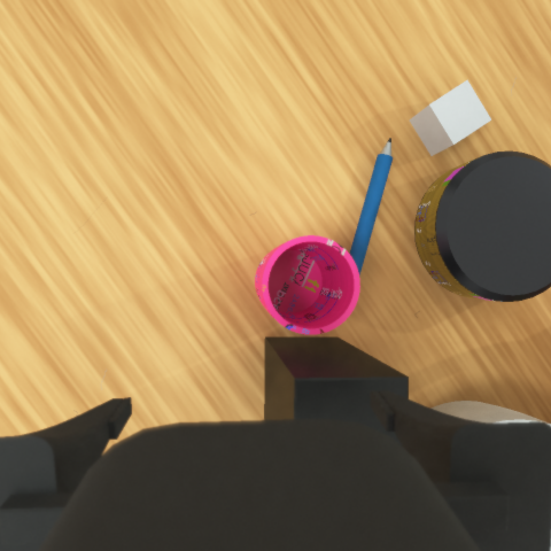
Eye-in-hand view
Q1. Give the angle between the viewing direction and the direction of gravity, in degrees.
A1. Around 8 degrees

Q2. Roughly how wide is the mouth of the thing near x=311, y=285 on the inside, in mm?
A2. Around 41 mm

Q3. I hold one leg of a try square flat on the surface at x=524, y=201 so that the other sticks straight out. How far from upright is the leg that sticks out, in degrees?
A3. Around 0 degrees

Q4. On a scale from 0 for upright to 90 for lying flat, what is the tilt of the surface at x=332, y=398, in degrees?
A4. Around 90 degrees

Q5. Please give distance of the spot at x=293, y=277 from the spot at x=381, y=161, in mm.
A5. Around 88 mm

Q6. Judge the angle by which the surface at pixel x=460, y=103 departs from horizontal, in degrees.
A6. Around 0 degrees

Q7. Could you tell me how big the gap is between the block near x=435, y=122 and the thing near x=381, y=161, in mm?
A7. Around 18 mm

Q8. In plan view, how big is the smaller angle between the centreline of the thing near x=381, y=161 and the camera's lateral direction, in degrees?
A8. Around 74 degrees

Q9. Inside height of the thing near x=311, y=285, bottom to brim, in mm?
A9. Around 58 mm

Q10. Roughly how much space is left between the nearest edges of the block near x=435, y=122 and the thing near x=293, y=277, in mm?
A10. Around 96 mm

